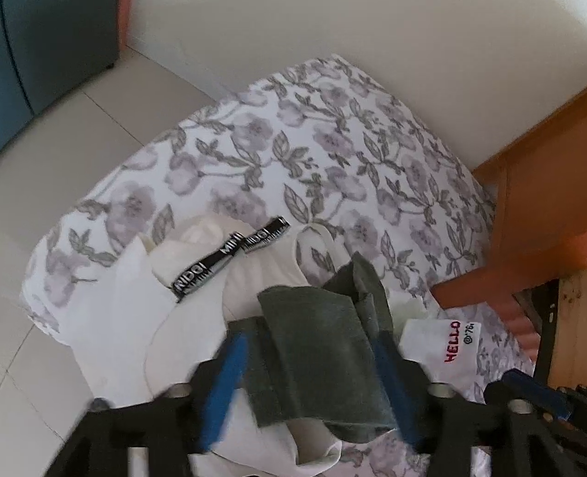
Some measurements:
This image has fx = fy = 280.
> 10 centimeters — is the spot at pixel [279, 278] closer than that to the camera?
No
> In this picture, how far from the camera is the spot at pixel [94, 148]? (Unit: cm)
~71.9 centimeters
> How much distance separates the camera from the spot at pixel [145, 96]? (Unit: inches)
~33.2 inches
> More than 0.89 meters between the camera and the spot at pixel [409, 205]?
No
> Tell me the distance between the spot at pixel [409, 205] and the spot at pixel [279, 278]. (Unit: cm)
~27.9 centimeters
